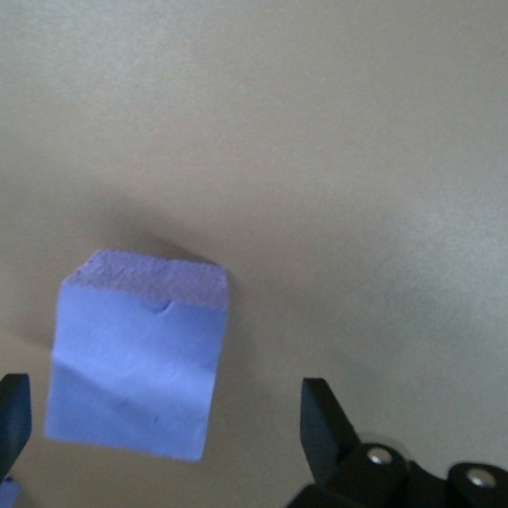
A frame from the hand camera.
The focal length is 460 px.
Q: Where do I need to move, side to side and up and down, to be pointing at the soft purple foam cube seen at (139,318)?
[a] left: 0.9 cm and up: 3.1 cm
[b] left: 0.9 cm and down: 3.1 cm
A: a
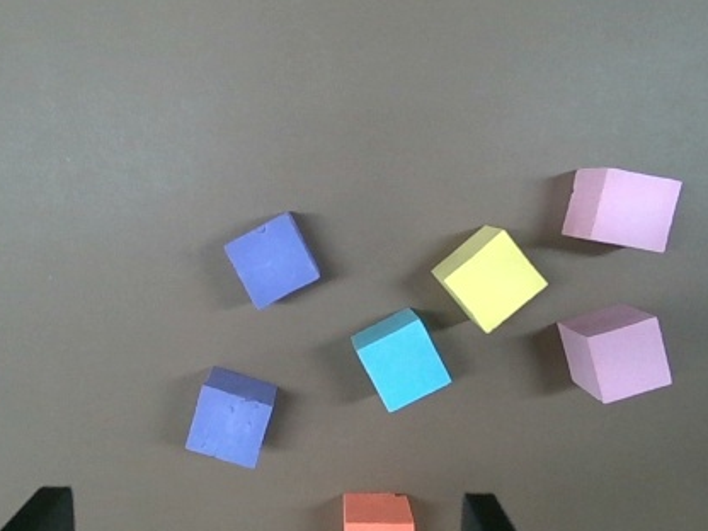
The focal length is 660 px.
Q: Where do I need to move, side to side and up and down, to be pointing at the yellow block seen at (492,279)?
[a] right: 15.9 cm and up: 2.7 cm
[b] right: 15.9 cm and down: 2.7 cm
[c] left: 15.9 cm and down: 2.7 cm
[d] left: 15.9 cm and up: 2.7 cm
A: a
